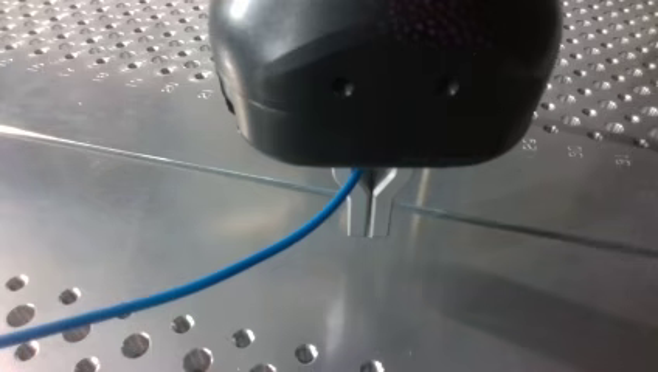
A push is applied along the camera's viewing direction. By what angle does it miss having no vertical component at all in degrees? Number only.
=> 43
